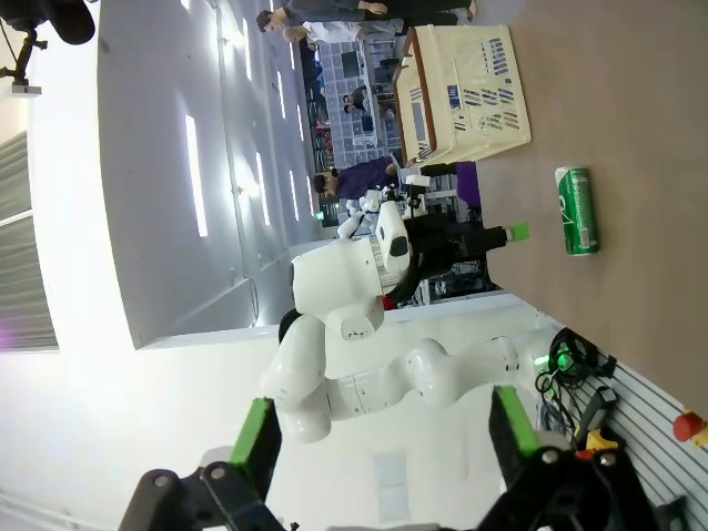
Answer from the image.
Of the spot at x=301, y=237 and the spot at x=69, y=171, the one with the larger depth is the spot at x=301, y=237.
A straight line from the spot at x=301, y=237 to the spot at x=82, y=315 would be 4.61 m long.
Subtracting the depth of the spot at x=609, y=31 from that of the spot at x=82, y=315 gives 1.60 m.
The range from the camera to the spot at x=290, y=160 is 6.29 m.
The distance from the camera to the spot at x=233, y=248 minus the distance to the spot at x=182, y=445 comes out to 1.84 m.
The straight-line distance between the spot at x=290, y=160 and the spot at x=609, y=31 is 6.23 m.
